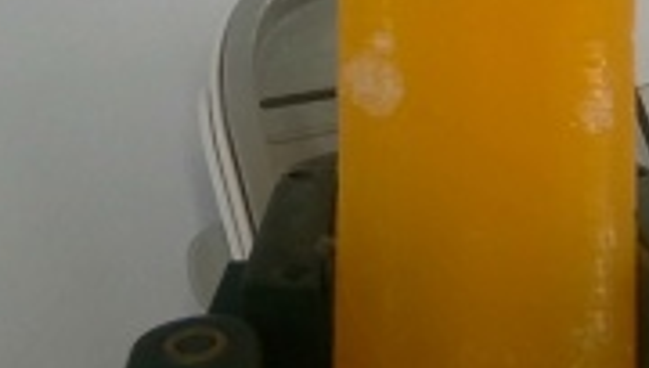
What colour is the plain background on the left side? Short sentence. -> The background on the left is grey.
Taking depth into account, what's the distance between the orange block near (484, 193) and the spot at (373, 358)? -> ~0.019 m.
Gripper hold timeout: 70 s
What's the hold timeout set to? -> 70 seconds
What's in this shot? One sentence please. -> A smooth, glossy upright object fills much of the view close to the camera, with dark hardware and a pale curved-edged item behind it.
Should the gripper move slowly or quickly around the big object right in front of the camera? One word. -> Slowly
